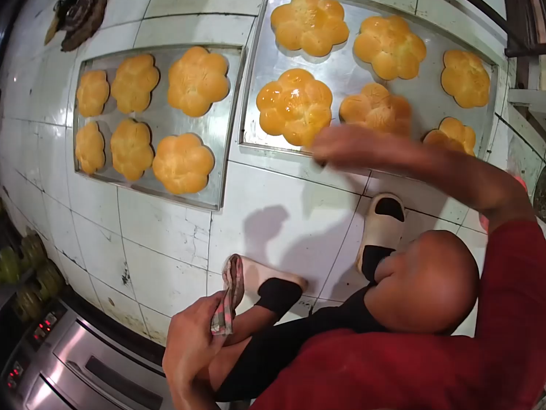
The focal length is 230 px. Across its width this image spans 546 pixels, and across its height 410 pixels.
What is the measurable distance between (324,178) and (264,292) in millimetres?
368

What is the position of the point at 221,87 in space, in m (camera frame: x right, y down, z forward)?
(-0.134, -0.284, 0.491)

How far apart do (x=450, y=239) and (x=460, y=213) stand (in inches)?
19.94

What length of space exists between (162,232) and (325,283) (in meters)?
0.578

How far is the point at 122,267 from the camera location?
0.846m

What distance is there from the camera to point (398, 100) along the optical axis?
429 millimetres

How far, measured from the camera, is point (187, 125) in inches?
22.41

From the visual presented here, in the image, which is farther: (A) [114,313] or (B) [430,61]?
(A) [114,313]

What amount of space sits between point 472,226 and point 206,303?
82.5 centimetres

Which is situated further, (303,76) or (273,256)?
(273,256)

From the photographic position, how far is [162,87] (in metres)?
0.531

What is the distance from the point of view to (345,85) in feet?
1.566

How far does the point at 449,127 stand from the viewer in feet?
1.447

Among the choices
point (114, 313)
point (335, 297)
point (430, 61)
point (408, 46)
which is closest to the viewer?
point (408, 46)

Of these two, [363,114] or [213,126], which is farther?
[213,126]

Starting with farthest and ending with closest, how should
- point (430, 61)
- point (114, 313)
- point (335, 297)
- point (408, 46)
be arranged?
point (114, 313) → point (335, 297) → point (430, 61) → point (408, 46)

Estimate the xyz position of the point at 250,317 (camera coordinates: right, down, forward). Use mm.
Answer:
(-59, 274, 501)

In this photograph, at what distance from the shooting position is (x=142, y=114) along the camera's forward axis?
22.74 inches

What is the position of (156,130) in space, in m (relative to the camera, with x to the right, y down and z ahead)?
(-0.353, -0.216, 0.585)

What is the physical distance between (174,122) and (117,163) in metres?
0.238

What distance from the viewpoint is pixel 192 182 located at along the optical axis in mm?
582

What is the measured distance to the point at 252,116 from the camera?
54.0cm

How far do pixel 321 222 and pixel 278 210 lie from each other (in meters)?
0.126
